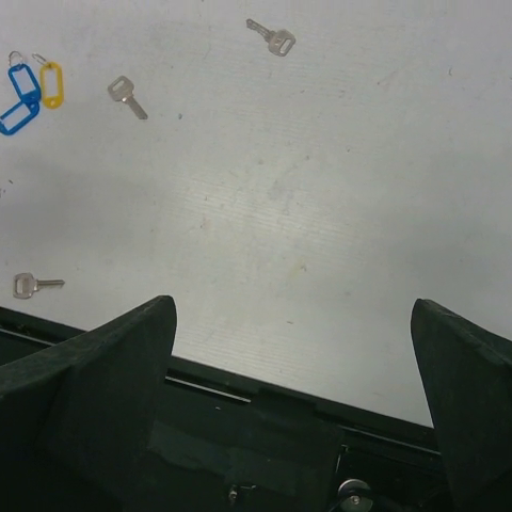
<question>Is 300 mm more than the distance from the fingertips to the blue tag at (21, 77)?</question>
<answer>no</answer>
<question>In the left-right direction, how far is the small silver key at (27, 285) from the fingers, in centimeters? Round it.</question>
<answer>26 cm left</answer>
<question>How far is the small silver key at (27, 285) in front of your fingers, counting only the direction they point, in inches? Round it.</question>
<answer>6 in</answer>
